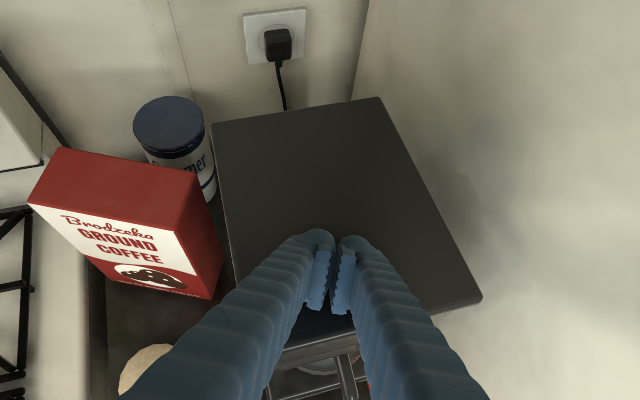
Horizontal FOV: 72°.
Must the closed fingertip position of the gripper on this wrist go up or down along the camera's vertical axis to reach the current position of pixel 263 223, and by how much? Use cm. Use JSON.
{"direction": "up", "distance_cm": 2.8}

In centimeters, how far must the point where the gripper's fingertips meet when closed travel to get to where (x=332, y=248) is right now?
2.4

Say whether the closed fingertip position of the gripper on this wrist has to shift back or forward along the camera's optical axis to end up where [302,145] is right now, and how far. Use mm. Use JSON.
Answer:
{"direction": "forward", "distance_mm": 96}

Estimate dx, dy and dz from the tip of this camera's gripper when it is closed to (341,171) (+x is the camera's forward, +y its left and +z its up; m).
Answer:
(0.079, -0.010, 0.071)

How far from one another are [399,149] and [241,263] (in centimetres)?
17.4

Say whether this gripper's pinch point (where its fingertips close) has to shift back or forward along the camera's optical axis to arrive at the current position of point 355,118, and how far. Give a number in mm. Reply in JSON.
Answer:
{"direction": "forward", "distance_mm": 118}

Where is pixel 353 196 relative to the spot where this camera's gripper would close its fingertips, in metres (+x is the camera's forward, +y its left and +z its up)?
(0.063, -0.019, 0.050)

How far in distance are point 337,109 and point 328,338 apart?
8.73 inches

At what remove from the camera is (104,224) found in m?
0.44

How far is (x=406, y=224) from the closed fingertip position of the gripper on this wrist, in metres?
0.08

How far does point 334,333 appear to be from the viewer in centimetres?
29.5

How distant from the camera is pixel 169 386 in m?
0.10

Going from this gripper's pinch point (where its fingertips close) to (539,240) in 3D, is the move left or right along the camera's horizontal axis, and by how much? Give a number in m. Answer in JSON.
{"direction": "right", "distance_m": 0.156}

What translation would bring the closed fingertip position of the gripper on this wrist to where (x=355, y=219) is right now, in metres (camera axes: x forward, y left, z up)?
(0.050, -0.020, 0.031)

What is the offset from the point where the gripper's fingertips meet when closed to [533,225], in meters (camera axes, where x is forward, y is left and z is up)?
(0.035, -0.153, 0.028)

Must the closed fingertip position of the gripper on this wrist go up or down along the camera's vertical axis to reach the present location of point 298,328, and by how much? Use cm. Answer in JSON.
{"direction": "down", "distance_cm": 3.9}

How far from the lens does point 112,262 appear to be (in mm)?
553

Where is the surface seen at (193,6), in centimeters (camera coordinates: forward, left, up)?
(53.8, 15.4, 23.6)

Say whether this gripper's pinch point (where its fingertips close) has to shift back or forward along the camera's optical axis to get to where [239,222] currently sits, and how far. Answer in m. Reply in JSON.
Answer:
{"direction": "forward", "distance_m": 0.045}

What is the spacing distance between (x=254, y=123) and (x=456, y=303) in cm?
23.5
